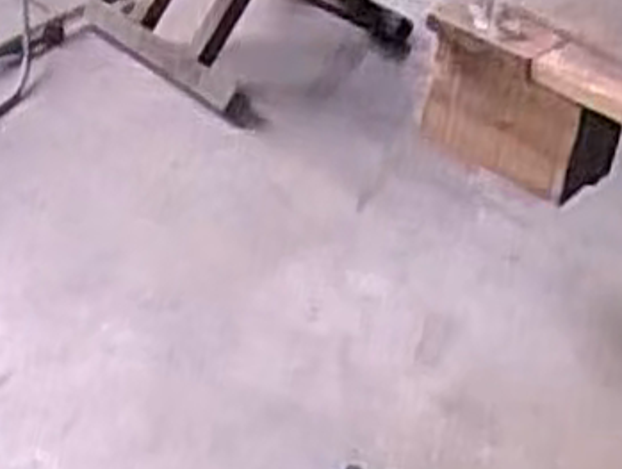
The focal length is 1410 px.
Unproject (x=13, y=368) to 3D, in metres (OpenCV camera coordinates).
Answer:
(-0.240, 0.108, 1.133)

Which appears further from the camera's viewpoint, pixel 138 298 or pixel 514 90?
pixel 138 298

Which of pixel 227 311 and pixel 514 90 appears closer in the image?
pixel 514 90

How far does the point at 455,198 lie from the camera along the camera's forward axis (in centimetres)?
129.0

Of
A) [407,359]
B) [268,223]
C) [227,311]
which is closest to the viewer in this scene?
[407,359]

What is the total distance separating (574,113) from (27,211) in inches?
21.64

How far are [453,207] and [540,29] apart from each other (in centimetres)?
25.0

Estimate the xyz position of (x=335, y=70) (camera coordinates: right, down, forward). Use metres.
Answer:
(0.029, -0.187, 1.611)

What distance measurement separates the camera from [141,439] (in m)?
1.057

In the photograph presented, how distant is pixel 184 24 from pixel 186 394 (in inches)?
28.30

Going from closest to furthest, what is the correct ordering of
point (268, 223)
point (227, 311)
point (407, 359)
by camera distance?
point (407, 359) < point (227, 311) < point (268, 223)

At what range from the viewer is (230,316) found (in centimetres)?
115.4

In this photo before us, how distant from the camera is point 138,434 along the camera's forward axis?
1.061 meters

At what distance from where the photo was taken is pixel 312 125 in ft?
4.694

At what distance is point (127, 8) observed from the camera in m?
1.632

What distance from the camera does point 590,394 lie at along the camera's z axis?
1018 millimetres

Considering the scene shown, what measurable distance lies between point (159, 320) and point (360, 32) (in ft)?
1.807

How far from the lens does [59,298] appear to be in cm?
119.3

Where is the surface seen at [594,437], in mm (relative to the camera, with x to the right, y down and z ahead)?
(191, 137, 988)

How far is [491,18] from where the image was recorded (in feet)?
3.516

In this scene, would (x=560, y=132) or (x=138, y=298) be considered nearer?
(x=560, y=132)

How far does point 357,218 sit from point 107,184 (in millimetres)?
263

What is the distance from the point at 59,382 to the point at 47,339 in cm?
4.9
